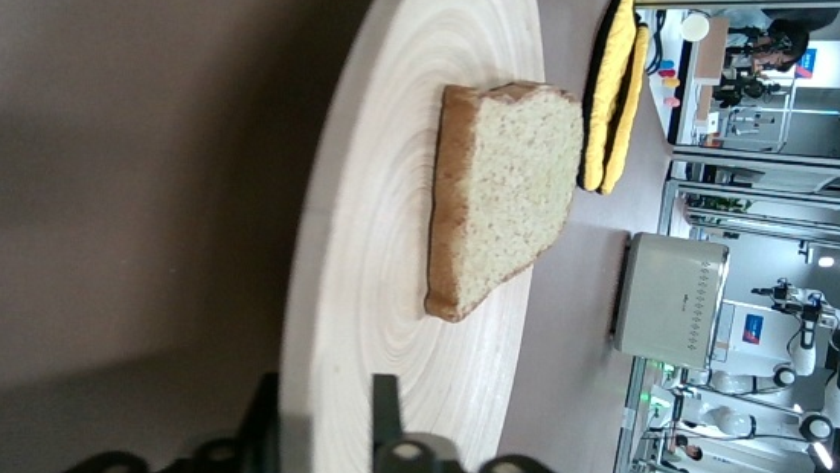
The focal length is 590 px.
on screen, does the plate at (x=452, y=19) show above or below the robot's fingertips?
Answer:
In the image, the plate at (x=452, y=19) is above the robot's fingertips.
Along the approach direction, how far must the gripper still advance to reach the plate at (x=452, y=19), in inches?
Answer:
Something like 4.2in.
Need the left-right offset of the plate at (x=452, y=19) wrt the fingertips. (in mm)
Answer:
That's 47mm right.
